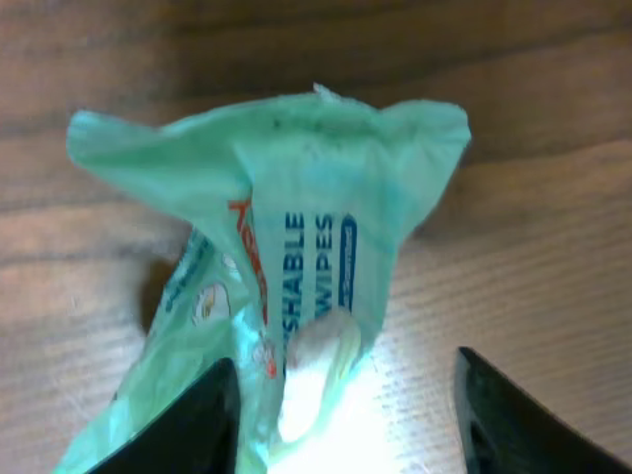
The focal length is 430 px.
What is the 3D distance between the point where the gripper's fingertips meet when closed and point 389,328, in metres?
0.04

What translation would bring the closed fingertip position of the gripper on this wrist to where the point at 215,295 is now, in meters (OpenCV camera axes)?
(-0.029, -0.020, 0.013)

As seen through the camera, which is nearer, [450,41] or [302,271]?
[302,271]

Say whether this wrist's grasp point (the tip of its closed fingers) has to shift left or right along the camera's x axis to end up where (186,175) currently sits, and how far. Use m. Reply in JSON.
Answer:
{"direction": "left", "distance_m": 0.032}

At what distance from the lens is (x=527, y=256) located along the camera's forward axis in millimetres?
130

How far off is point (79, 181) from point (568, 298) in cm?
15.0

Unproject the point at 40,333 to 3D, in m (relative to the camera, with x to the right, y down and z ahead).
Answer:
(-0.077, 0.027, 0.122)

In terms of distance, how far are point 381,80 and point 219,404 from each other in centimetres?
8.6

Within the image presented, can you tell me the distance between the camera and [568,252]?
0.431 ft

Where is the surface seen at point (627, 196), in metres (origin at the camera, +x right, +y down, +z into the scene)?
(0.097, -0.013, 0.128)

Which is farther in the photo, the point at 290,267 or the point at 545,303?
the point at 545,303

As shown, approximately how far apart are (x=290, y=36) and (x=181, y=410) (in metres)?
0.09

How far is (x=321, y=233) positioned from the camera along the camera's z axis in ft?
0.29

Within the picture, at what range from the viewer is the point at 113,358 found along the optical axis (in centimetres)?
12.6

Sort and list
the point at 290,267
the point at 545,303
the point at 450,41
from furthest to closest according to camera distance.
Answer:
the point at 545,303
the point at 450,41
the point at 290,267

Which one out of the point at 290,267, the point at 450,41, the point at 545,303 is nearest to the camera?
the point at 290,267

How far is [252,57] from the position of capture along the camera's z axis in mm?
107

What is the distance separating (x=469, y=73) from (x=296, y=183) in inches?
2.42

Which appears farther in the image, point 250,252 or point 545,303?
point 545,303

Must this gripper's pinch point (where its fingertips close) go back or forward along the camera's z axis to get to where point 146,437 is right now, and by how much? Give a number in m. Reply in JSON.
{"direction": "back", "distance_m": 0.032}

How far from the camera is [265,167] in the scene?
8.9cm

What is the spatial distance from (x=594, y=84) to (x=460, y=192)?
0.159ft

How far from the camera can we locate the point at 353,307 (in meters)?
0.09

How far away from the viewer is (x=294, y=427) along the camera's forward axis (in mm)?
91

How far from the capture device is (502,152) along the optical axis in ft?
0.39

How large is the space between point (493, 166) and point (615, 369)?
0.300ft

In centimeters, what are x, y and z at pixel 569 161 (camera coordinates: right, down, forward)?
(7.5, -2.3, 12.3)
